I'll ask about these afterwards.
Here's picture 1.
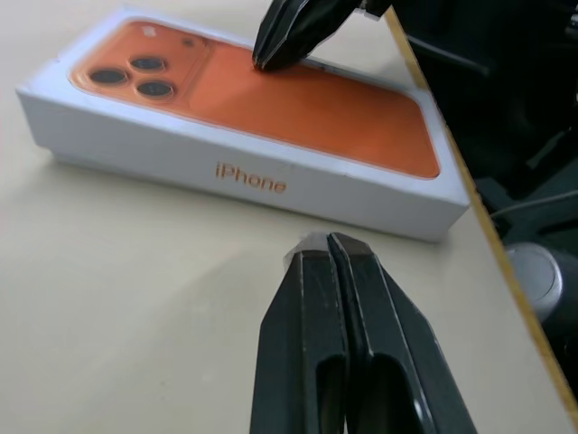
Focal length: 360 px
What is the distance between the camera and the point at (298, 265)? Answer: 2.9 in
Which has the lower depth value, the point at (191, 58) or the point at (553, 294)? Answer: the point at (191, 58)
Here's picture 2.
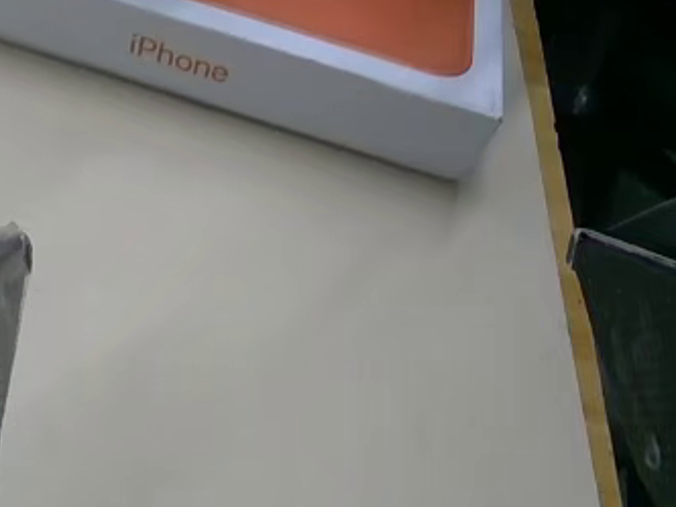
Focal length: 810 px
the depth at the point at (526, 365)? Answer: 8.2 in
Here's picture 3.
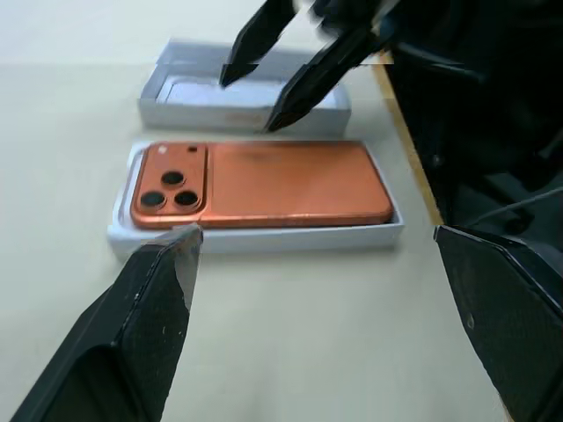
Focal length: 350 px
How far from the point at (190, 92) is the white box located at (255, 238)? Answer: 7.1 in
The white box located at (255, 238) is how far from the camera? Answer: 7.8 in
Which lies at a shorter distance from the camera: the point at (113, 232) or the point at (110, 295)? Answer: the point at (110, 295)
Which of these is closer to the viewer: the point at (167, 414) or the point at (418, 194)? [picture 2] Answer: the point at (167, 414)
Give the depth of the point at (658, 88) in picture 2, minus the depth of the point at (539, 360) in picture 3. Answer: 36.2 in
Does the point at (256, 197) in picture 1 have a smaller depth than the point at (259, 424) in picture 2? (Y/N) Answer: Y
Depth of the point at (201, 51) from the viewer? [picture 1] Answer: 6.4 in
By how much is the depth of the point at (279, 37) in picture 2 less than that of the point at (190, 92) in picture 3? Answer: 3.9 in
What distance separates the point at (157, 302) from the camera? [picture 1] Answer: 4.4 in
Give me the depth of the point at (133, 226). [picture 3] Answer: 7.6 in
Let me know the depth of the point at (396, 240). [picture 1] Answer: 6.0 in
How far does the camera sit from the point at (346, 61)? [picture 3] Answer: 8.6 in
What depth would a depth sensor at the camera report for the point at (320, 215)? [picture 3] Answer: 8.0 in
